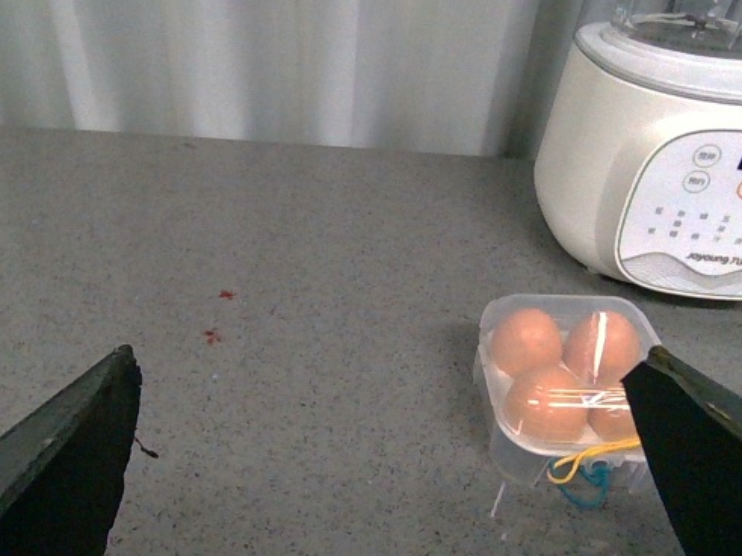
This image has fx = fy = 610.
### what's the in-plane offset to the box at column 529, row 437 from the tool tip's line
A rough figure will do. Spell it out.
Right ten centimetres; down eighteen centimetres.

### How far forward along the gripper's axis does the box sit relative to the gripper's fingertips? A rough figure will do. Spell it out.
Fifteen centimetres.

